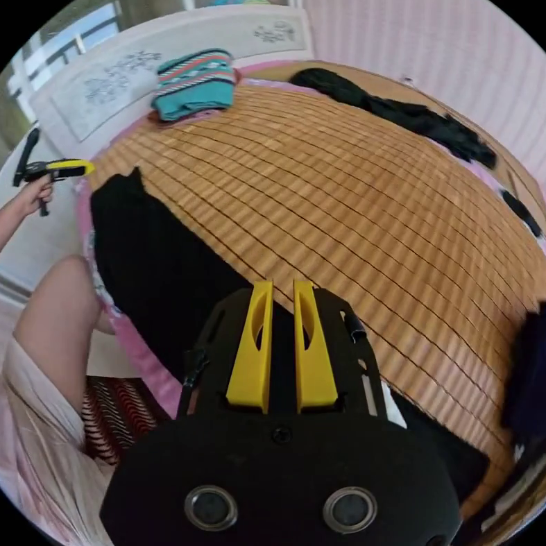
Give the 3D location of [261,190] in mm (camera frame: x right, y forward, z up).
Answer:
(-21, 314, 140)

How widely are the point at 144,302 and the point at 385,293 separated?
32.4cm

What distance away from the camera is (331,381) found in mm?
59

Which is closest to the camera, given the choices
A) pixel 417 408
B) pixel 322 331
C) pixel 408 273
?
pixel 322 331

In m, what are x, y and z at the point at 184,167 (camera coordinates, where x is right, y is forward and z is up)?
(-0.202, 0.379, 0.238)

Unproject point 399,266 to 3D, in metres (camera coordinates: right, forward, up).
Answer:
(0.171, 0.229, 0.011)

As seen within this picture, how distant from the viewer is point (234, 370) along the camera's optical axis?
0.065 m

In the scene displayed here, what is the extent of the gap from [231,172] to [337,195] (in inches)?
8.09

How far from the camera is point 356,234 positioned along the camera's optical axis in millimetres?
259

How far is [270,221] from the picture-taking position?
0.917 ft

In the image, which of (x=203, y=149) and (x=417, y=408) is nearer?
(x=417, y=408)

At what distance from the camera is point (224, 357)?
0.070m

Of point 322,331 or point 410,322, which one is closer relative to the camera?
point 322,331

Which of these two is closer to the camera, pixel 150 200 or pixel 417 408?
pixel 417 408

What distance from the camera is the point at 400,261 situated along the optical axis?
0.232m

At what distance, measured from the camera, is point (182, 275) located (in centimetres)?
25.3

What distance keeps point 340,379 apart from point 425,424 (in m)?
0.210

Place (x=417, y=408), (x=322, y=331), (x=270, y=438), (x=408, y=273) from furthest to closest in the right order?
(x=408, y=273) > (x=417, y=408) > (x=322, y=331) > (x=270, y=438)

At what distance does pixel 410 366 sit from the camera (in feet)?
0.556

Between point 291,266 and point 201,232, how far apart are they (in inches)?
5.88

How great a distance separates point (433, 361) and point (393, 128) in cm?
62.4

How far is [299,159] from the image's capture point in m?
0.348

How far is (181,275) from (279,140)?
366 millimetres
